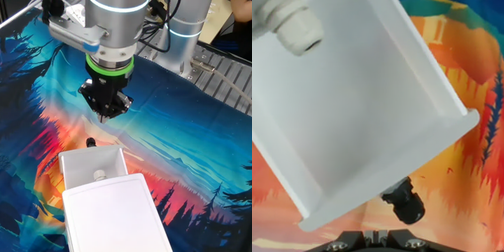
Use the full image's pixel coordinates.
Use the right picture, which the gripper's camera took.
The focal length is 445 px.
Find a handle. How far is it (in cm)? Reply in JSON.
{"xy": [404, 204], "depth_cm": 36.7}
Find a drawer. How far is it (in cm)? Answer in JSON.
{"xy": [341, 97], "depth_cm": 43.2}
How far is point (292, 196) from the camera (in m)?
0.353
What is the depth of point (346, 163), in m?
0.436
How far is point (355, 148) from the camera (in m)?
0.435
